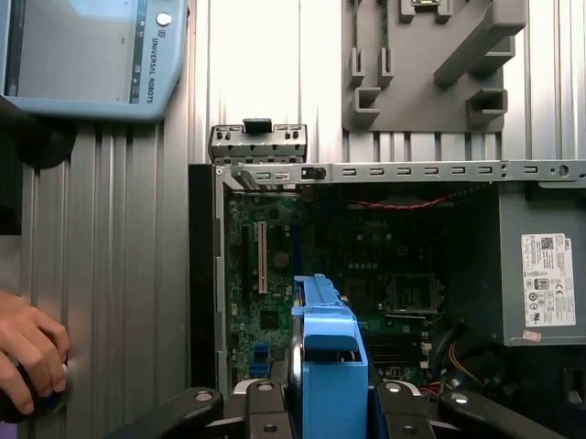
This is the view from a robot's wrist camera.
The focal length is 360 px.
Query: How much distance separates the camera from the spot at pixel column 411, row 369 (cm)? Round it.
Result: Estimated at 44 cm.
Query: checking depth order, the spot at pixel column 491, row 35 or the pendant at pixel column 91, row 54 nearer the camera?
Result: The closer one is the spot at pixel column 491, row 35.
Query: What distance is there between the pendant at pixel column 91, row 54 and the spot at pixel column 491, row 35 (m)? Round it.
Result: Just about 0.45 m.
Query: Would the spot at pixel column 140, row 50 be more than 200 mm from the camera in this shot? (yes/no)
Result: yes
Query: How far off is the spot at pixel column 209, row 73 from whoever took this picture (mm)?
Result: Estimated at 466 mm.
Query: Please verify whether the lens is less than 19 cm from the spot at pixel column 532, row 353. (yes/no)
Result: no
